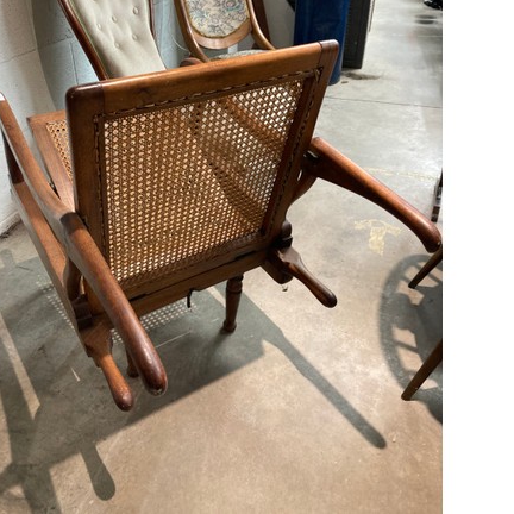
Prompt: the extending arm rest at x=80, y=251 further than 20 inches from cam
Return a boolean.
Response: True

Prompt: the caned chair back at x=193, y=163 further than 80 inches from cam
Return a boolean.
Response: False

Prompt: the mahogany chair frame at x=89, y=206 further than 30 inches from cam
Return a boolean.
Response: True

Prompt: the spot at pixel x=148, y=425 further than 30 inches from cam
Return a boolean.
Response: True

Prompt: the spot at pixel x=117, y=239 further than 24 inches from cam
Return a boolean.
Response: True

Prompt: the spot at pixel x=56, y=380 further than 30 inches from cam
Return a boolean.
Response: True

